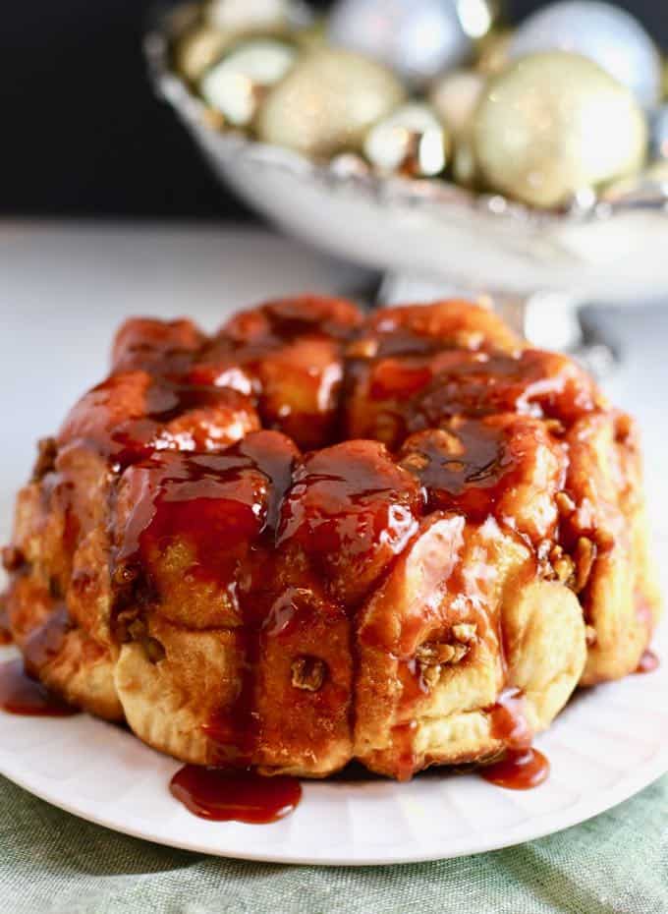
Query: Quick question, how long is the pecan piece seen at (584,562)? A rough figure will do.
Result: 2 cm
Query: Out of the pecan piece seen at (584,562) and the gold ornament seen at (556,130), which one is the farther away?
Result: the gold ornament
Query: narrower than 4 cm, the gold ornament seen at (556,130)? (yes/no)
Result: no
